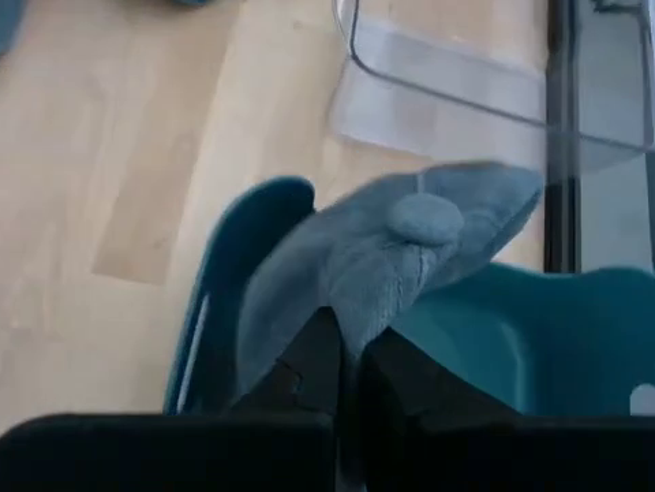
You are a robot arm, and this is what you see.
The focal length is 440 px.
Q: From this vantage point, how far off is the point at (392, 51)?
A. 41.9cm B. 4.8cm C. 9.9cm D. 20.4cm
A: A
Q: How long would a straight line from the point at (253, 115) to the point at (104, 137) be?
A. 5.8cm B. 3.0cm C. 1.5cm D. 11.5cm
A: D
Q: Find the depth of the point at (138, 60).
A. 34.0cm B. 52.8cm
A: A
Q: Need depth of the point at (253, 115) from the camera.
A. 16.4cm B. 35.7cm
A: B
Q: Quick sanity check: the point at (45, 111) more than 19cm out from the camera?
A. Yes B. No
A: A
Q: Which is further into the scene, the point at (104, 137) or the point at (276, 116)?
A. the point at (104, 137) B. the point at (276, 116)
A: B
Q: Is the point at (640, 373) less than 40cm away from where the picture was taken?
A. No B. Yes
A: B
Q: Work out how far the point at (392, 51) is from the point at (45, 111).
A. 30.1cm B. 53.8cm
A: A
